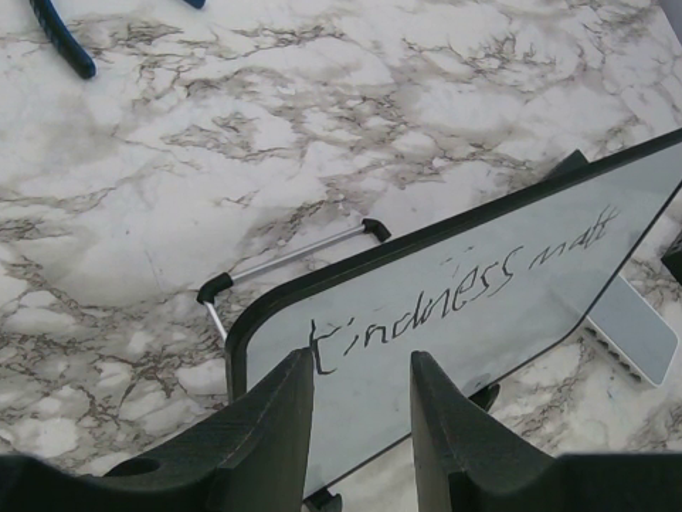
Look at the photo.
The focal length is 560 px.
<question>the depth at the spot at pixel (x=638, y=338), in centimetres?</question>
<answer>about 47 centimetres</answer>
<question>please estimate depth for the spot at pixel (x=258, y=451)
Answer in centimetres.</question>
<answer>about 9 centimetres</answer>
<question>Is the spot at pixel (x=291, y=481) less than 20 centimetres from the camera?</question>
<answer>yep</answer>
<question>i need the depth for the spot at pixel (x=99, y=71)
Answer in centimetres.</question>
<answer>about 41 centimetres</answer>
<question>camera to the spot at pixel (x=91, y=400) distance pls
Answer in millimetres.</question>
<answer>about 326 millimetres</answer>
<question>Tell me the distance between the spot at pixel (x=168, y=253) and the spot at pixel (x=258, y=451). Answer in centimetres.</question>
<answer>about 30 centimetres</answer>
